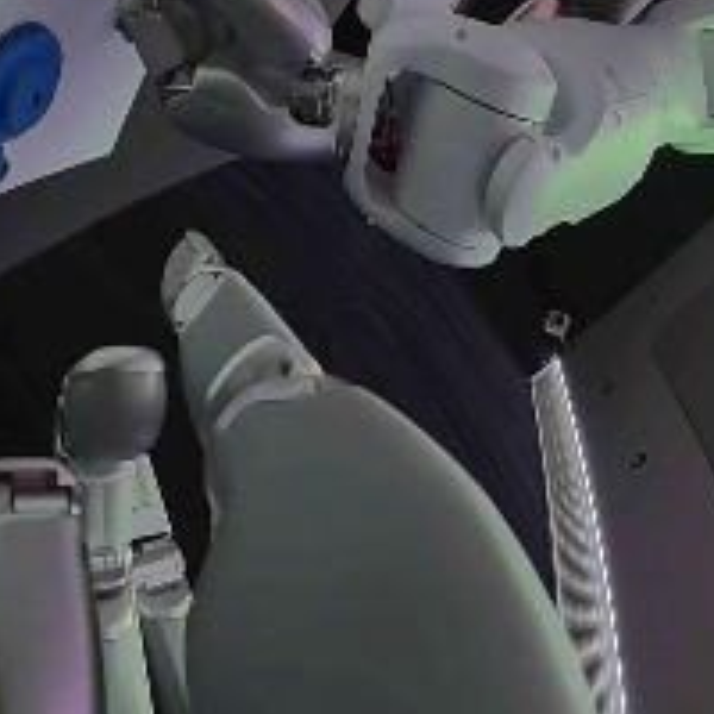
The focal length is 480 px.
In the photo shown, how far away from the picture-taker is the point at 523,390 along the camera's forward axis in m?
2.83

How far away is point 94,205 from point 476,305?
2622 millimetres

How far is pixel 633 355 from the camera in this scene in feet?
8.26

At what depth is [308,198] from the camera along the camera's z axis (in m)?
1.75

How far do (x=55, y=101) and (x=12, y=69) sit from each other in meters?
0.07

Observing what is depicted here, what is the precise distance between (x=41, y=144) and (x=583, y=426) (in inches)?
103.60

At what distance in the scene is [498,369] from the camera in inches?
102.52

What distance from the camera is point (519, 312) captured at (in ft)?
9.58

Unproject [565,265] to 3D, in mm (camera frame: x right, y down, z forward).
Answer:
(1280, -463, 2876)

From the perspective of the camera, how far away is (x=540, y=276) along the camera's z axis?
2881 millimetres

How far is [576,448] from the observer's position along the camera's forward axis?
2384mm

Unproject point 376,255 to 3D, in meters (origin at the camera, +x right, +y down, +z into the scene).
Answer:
(0.085, -0.332, 1.988)

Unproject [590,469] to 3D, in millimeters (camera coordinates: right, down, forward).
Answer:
(1144, 389, 2213)

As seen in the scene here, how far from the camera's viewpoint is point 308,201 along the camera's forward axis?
5.699 feet

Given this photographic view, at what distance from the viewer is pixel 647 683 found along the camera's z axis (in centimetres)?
132.9

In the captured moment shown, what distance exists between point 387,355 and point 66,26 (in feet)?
4.71
